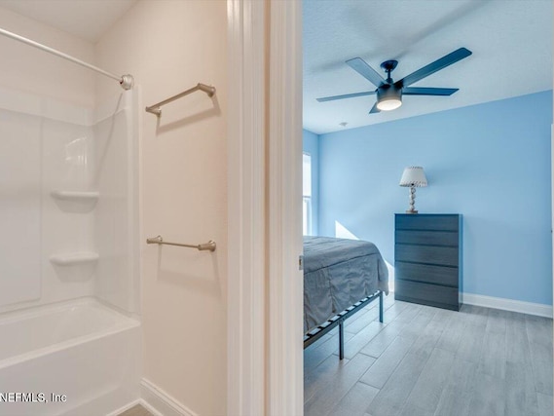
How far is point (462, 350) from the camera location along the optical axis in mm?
2384

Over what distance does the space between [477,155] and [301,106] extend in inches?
134

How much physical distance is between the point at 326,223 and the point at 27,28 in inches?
166

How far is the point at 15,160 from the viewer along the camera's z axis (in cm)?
182

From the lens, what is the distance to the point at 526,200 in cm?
324

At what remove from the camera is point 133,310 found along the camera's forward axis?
1725 millimetres

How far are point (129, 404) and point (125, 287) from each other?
0.65 meters

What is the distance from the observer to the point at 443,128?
3.75 metres

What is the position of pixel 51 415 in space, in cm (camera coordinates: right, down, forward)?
(-109, 100, 135)

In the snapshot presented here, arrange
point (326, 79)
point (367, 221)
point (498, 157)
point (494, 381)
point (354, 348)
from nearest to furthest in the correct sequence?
point (494, 381)
point (354, 348)
point (326, 79)
point (498, 157)
point (367, 221)

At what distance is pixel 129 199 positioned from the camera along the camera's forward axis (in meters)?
1.73

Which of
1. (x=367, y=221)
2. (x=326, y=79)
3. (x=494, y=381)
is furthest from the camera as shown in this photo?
(x=367, y=221)

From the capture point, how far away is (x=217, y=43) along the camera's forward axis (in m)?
1.25

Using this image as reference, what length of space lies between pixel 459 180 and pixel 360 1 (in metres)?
2.74

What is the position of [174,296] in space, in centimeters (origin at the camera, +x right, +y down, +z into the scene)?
(-53, 46, 146)

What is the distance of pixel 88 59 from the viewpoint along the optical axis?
6.97 feet

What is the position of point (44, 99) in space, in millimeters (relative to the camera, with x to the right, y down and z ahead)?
(-1606, -745, 1927)

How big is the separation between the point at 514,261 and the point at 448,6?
2891 millimetres

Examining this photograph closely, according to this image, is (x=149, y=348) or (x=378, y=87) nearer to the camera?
(x=149, y=348)

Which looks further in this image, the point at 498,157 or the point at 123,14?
the point at 498,157

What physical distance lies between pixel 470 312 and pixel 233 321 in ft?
10.8

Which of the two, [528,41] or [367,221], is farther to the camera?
[367,221]

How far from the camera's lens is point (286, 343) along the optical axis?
3.46 feet
